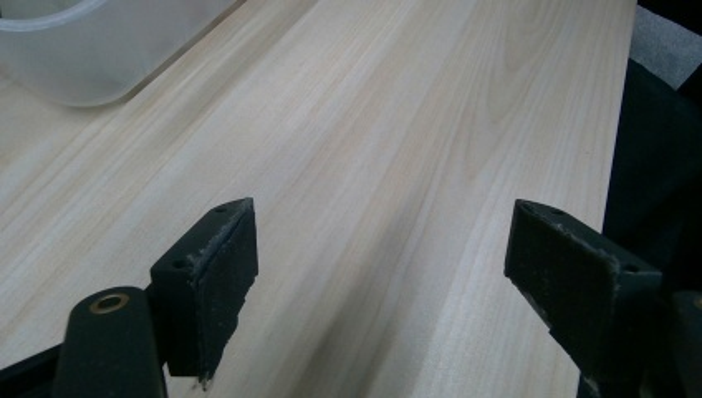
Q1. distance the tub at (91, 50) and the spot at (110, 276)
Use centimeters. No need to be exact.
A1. 8 centimeters

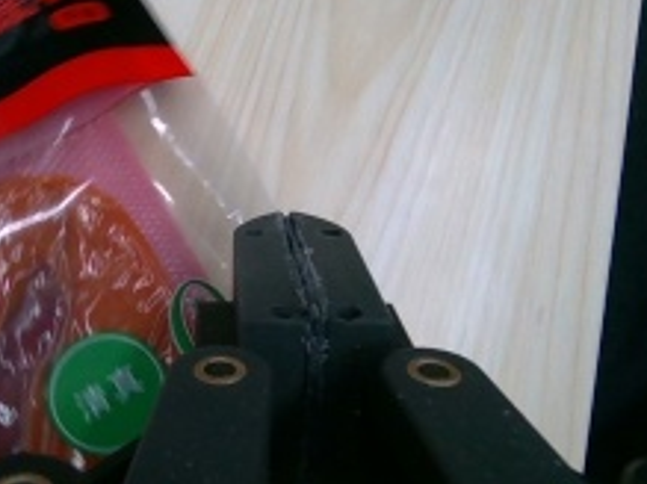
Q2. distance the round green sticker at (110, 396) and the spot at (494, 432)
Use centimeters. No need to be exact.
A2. 6 centimeters

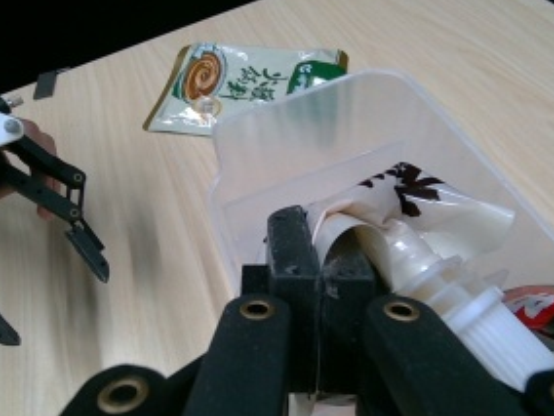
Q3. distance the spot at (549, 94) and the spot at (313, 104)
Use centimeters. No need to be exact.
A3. 23 centimeters

